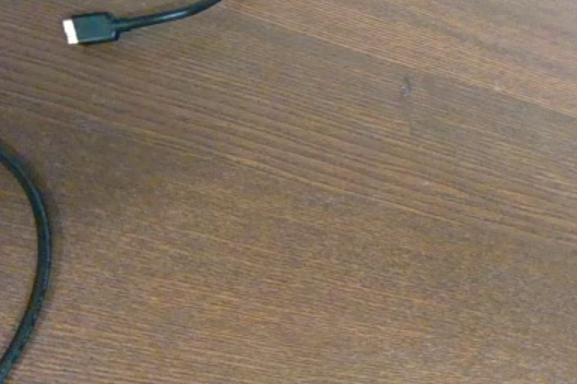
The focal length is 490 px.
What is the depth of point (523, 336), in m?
0.28
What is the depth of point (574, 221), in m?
0.32
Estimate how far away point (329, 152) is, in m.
0.29
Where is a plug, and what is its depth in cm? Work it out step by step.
Position in the image: (89, 27)
Endpoints: (65, 32), (115, 25)
Size in the image = sqrt((115 - 65)^2 + (32 - 25)^2) = 50 px
True size: about 2.7 cm
Depth = focal length * true size / size in the image = 490 * 2.7 / 50 = 26.5 cm
